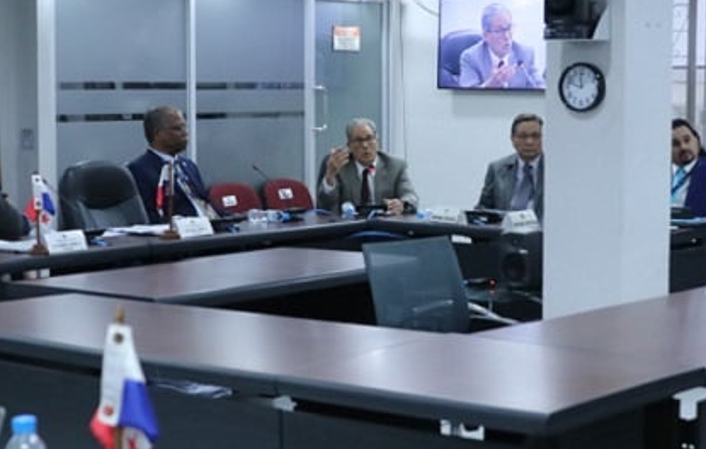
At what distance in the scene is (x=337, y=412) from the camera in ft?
11.4

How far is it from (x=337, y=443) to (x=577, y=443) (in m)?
0.53

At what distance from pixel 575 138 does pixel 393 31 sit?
15.2 feet

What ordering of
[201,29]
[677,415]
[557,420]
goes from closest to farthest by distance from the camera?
[557,420]
[677,415]
[201,29]

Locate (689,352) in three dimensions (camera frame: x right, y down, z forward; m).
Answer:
(0.79, 0.30, 3.46)

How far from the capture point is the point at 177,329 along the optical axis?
3795mm

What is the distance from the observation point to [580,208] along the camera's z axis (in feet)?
21.9

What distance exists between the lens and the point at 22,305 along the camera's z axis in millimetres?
4213

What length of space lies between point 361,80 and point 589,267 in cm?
465

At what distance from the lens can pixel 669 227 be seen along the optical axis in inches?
274

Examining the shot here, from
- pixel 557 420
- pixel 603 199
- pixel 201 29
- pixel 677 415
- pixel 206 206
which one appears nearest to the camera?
pixel 557 420

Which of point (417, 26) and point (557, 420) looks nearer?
point (557, 420)

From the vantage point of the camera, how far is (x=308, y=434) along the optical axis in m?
3.24

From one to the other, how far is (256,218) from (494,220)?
1.22 meters

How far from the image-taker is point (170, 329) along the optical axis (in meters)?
3.79

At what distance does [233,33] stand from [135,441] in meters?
7.82

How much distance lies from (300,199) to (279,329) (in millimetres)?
5626

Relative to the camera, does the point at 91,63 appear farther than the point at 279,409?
Yes

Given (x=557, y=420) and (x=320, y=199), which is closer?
(x=557, y=420)

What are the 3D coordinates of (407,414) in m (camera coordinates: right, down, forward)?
(0.11, 0.38, 2.97)

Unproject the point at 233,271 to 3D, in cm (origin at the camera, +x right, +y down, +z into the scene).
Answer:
(-42, 16, 515)

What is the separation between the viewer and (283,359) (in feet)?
11.1

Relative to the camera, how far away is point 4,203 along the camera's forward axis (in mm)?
6616
